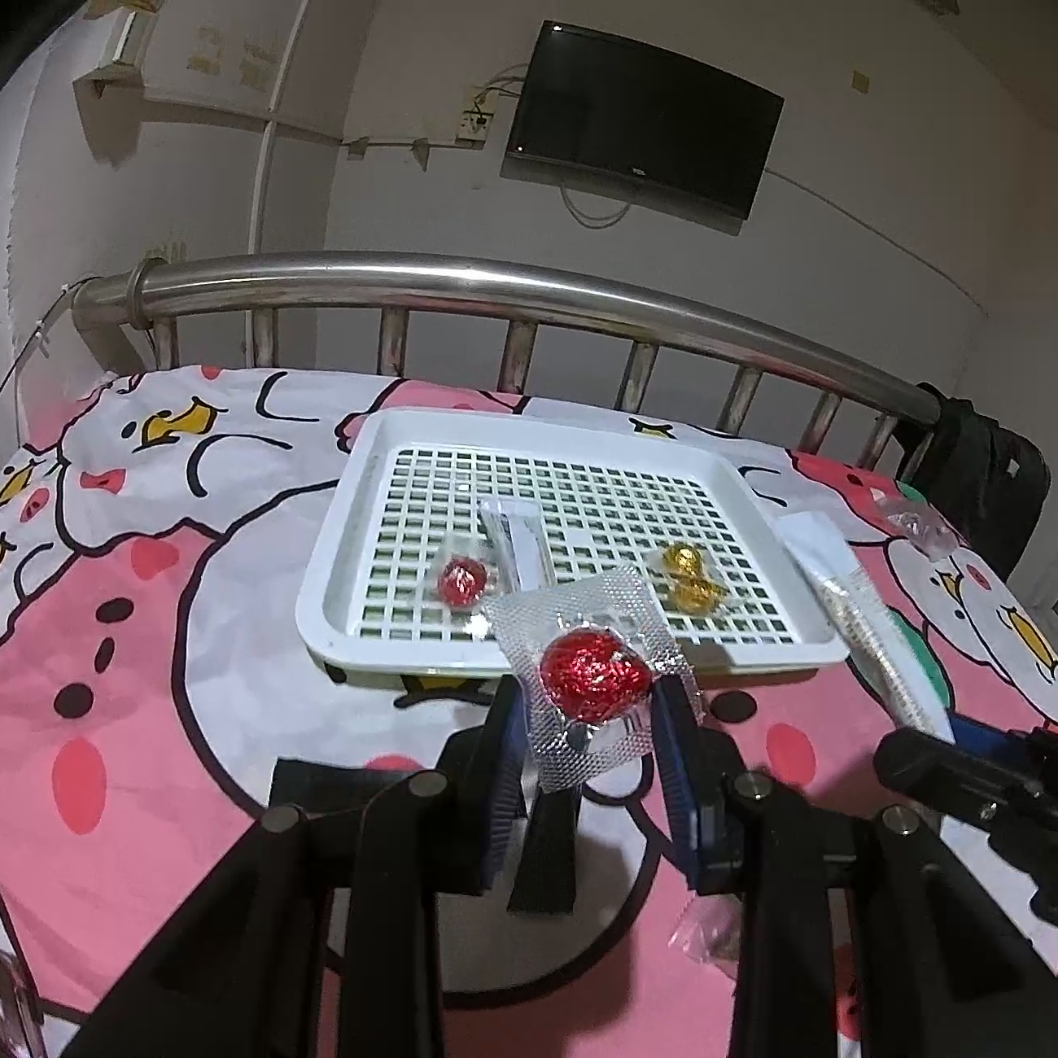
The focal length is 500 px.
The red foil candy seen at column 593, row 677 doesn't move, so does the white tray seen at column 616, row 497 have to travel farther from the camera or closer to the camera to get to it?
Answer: Closer
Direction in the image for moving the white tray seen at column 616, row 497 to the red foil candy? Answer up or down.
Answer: Down
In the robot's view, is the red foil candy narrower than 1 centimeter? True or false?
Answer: False
